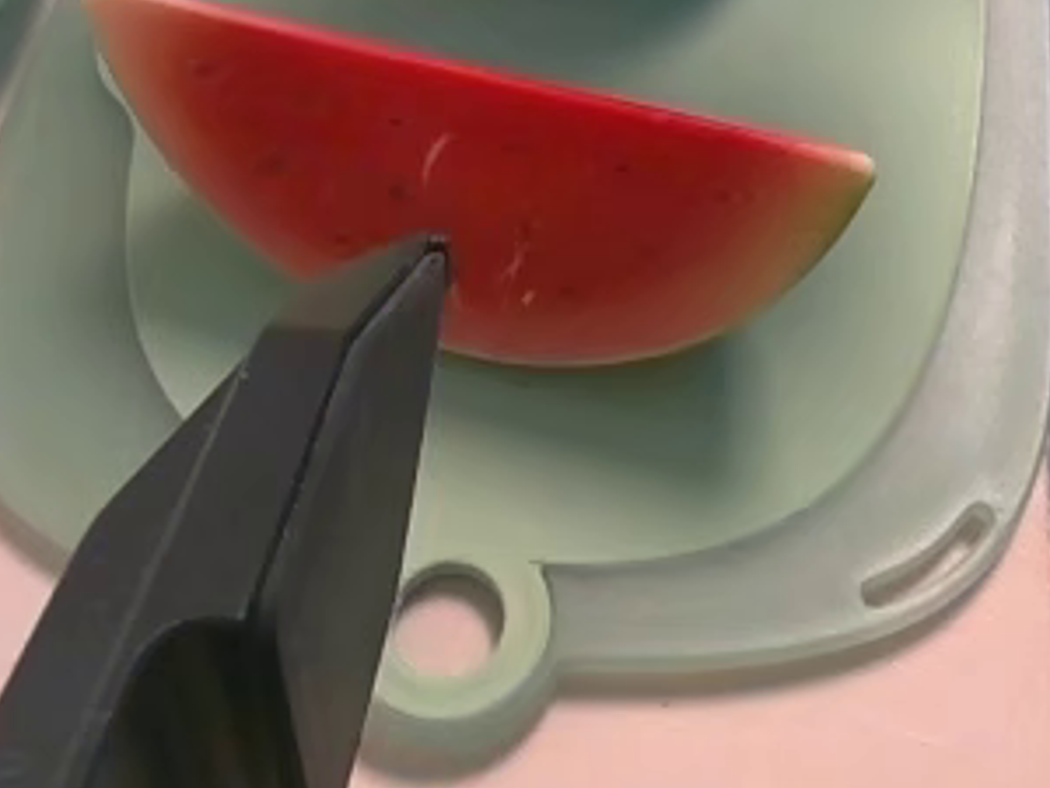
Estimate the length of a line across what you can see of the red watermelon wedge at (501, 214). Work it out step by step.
Real span ≈ 10.0 cm
Edge pixels: (148, 132), (792, 283)
Span in pixels = sqrt((792 - 148)^2 + (283 - 132)^2) = 661 px
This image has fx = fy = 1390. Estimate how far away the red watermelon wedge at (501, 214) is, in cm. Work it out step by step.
Distance from the camera = focal length * real span / span in pixels = 1390 * 10.0 / 661 = 21.0 cm
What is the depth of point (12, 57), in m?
0.274
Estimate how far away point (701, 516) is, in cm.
22.5
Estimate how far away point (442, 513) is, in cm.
22.3
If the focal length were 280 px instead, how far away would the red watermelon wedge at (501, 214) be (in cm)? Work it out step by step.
Distance from the camera = focal length * real span / span in pixels = 280 * 10.0 / 661 = 4.2 cm
